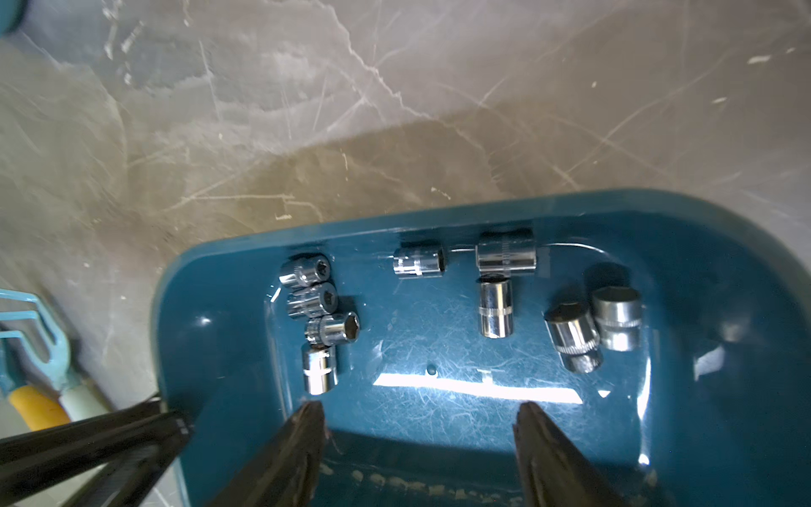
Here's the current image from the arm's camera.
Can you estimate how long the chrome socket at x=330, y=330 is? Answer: around 3.2 cm
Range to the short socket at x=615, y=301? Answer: around 12.4 cm
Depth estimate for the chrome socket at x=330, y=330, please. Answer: around 16.4 cm
